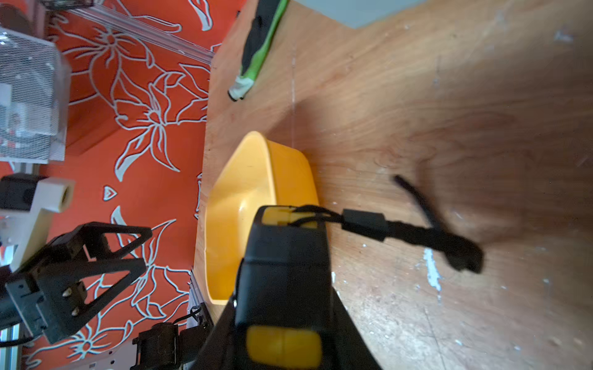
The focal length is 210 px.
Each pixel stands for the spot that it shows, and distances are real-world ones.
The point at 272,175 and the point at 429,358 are 15.9cm apart.
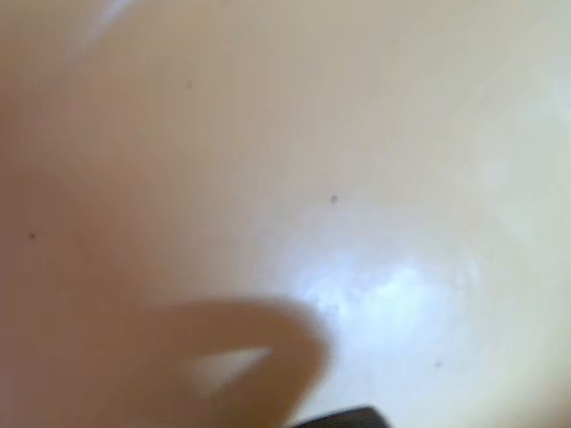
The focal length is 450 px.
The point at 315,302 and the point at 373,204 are 1.8cm apart.
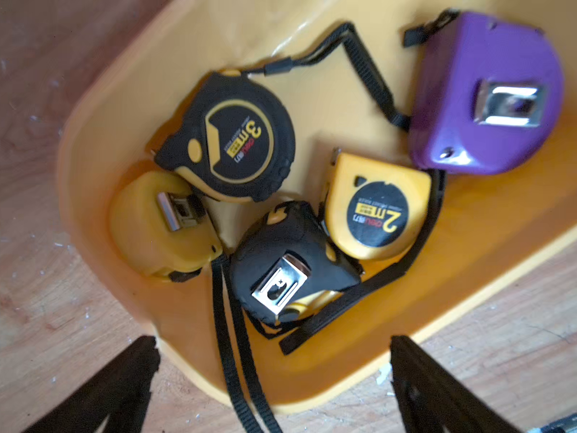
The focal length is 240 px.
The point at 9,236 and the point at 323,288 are 22.1cm apart.
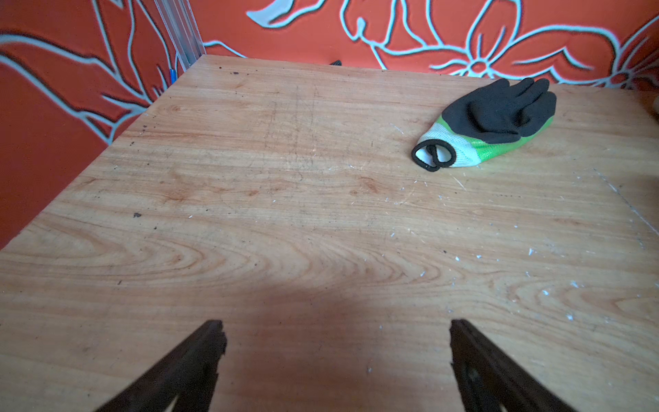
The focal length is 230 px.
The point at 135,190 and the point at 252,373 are 19.7cm apart.
